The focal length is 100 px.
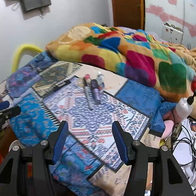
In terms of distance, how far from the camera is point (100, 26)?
0.760 meters

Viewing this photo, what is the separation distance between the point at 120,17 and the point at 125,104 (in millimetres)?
2753

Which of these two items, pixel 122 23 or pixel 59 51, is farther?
pixel 122 23

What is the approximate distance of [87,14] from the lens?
4.834 feet

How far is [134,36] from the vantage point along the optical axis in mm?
704

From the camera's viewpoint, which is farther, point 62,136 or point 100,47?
point 100,47

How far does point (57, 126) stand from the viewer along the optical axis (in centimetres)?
26.3

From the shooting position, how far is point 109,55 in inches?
17.68

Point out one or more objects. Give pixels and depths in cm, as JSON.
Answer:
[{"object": "small crumpled packet", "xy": [100, 81], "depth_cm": 34.6}, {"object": "patchwork bedspread", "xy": [40, 121], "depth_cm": 27.5}, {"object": "purple tube", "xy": [96, 93], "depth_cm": 30.7}, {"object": "pen", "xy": [88, 95], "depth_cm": 31.5}]

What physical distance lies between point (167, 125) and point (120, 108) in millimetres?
203

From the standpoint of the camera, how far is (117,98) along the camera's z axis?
312 mm

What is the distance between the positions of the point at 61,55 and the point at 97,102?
17.34 inches

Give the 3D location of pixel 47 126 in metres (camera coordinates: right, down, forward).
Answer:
(-0.151, 0.087, 0.262)

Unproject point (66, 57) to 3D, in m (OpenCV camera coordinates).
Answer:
(-0.181, -0.242, 0.538)

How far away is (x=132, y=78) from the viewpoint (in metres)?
0.404

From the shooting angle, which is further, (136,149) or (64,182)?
(64,182)

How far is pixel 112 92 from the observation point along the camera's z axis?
328 mm

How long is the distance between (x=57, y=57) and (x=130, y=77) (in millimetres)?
478
